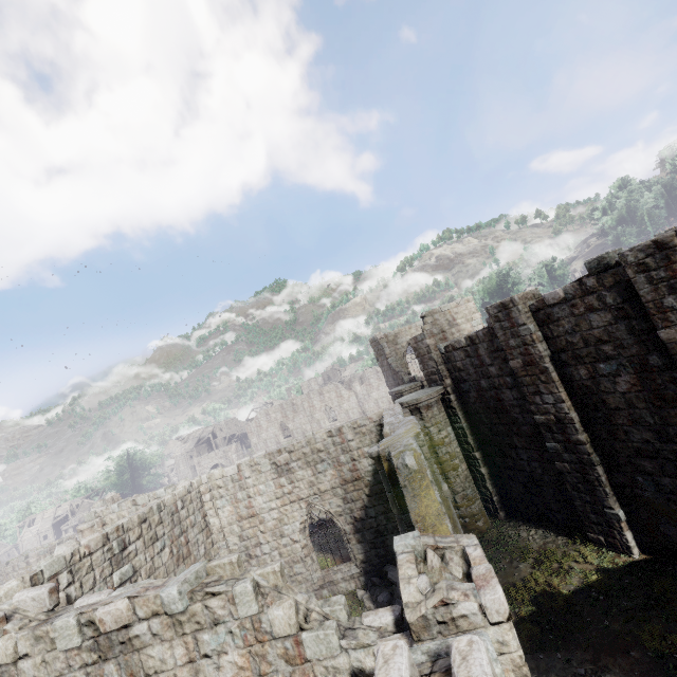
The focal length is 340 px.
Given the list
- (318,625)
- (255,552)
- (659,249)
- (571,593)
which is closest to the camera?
(318,625)

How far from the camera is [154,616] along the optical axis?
546 cm

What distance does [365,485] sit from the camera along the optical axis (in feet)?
47.3

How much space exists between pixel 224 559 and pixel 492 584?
14.0ft

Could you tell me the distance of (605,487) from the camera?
398 inches

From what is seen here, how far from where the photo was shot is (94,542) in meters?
9.82

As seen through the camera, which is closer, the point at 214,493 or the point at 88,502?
the point at 214,493

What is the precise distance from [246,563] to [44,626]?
1055 cm

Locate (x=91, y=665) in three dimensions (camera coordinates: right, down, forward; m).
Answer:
(-4.04, 5.36, 5.54)

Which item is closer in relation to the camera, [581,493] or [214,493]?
[581,493]

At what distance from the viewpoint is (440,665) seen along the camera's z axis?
2.53 meters

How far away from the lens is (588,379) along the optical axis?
10039mm

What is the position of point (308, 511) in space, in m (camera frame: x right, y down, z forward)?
(-1.32, 7.58, 14.84)

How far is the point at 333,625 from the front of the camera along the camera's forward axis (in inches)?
198

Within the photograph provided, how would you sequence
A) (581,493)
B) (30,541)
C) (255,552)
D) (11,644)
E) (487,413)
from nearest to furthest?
(11,644), (581,493), (487,413), (255,552), (30,541)

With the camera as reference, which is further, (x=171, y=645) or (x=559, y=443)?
(x=559, y=443)

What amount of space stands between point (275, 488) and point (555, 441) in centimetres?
1109

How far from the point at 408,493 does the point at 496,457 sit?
28.1ft

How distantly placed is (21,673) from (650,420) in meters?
14.4

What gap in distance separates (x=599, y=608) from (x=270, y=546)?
460 inches

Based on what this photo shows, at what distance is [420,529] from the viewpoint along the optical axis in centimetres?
686

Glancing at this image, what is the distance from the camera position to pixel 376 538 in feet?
46.8

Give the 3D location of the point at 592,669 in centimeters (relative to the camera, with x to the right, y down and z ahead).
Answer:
(577, 750, 768)
